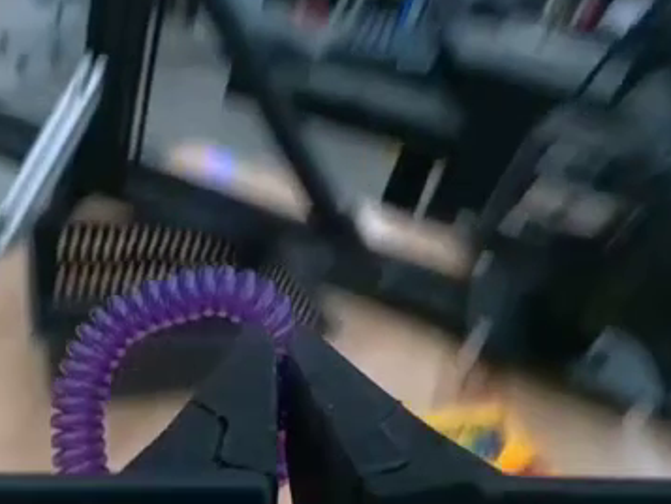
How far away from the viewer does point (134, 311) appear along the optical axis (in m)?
0.107

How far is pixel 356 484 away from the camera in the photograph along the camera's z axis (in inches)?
2.44

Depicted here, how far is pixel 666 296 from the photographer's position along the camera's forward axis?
22.4cm

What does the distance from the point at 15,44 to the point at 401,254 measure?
10.906 ft

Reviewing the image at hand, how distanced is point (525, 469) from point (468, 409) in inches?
2.86

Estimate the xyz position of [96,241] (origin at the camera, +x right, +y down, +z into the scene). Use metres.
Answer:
(-0.145, -0.006, 0.352)

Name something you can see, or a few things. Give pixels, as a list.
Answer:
- purple coiled band (166, 346)

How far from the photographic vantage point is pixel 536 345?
0.443 metres

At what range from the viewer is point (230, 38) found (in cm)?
40.1

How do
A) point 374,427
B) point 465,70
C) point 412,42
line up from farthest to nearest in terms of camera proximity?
1. point 412,42
2. point 465,70
3. point 374,427

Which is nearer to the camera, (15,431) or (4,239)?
(15,431)

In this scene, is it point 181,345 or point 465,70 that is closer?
point 181,345

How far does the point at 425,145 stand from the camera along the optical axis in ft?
2.555

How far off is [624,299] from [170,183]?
1.218 ft

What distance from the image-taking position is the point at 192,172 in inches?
22.01

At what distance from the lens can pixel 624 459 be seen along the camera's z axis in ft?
1.298

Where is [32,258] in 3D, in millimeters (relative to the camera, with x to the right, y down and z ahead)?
(-161, 4, 303)

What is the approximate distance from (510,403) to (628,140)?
23.0 centimetres
